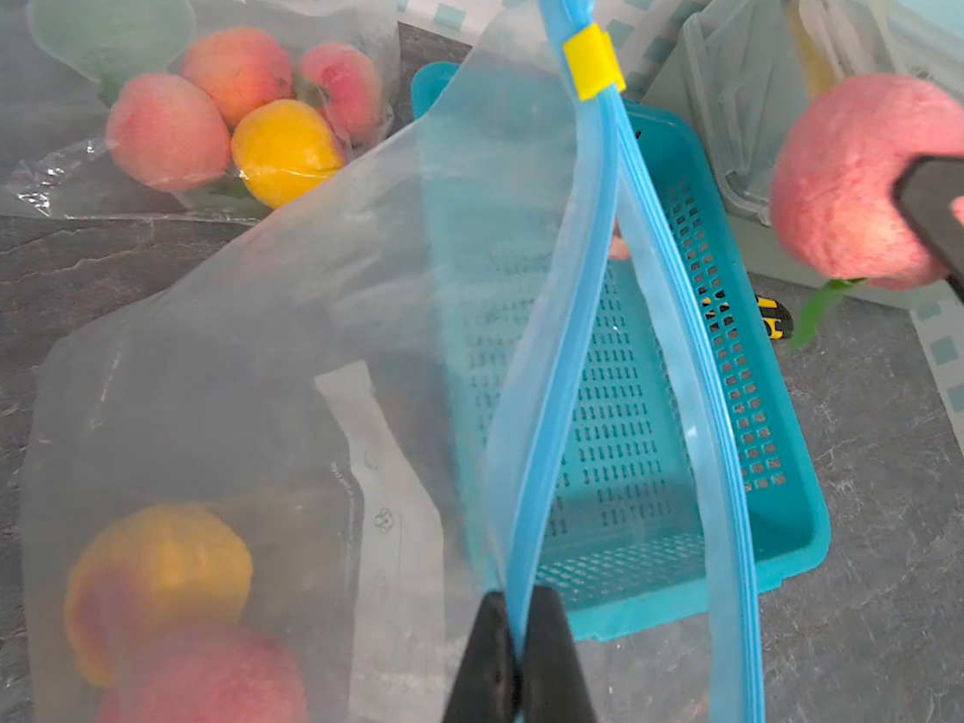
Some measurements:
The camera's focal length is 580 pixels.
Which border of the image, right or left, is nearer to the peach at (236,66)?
left

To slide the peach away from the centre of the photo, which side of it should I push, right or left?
right

